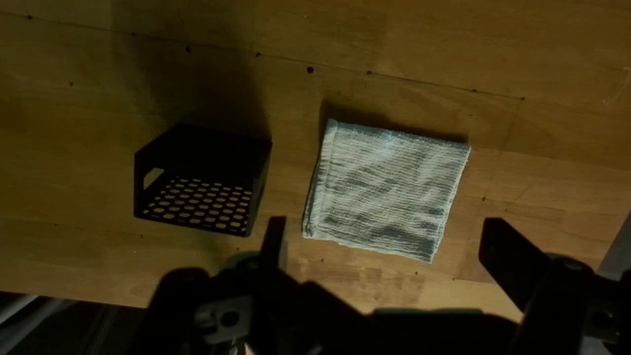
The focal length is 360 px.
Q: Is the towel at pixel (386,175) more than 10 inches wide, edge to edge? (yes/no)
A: no
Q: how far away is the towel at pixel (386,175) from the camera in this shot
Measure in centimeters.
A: About 52.8 centimeters.
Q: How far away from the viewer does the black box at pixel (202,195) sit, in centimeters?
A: 47.3 centimeters, roughly.
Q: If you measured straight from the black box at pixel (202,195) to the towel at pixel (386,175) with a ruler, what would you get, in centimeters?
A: Best guess: 25.8 centimeters.
